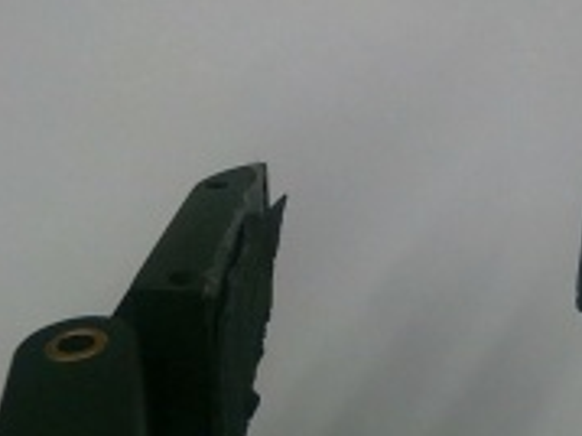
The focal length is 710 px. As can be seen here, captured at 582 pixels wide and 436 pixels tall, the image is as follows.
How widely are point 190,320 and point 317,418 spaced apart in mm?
104

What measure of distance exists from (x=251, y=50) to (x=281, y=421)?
11.7 cm

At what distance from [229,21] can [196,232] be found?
0.16 meters

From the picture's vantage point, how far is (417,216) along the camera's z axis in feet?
0.64

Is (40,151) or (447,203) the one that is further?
(40,151)

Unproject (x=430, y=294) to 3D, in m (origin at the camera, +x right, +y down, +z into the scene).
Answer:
(0.037, 0.020, 0.183)

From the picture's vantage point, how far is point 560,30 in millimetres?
221

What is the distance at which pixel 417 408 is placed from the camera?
17.0 cm

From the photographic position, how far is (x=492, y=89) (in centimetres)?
21.2

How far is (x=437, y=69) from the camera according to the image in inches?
8.55

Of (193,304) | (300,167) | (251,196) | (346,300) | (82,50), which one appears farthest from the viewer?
(82,50)

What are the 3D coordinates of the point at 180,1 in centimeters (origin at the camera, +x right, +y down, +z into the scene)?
(-3.7, -7.4, 24.0)

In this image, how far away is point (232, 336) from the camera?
0.267ft

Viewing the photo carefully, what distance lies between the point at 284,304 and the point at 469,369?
0.163 ft

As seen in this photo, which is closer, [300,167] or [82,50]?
[300,167]

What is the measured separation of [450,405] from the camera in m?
0.17

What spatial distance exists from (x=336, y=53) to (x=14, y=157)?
102 mm

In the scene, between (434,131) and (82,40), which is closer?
(434,131)

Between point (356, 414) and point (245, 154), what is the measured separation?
8.1 cm

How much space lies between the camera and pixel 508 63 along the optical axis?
21.6 centimetres

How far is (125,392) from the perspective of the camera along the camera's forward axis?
0.216 ft

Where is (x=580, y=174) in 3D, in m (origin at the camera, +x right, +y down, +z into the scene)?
(0.084, -0.013, 0.196)

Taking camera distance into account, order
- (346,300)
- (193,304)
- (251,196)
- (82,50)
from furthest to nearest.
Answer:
(82,50)
(346,300)
(251,196)
(193,304)
